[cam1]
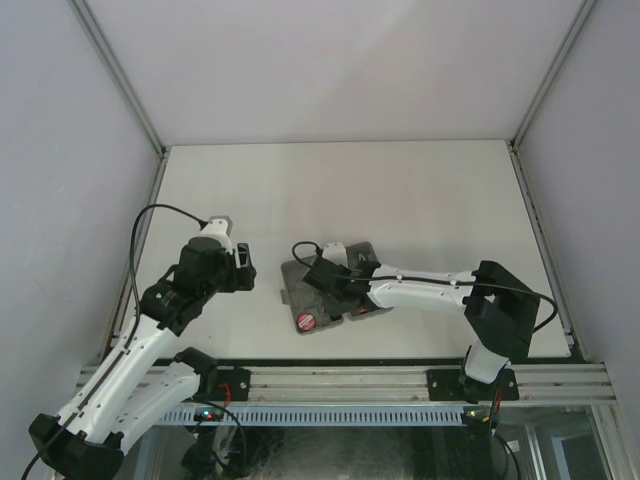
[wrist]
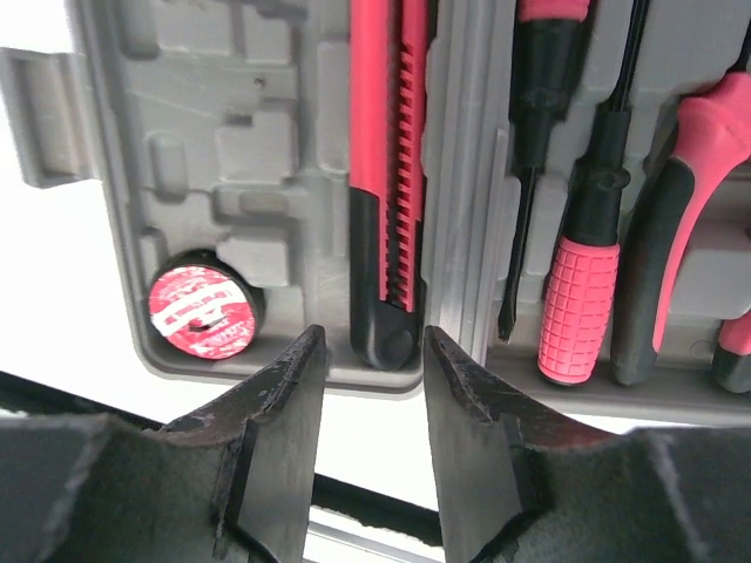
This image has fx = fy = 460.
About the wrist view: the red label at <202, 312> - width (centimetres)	4.3
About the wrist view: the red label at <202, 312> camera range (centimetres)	18.1
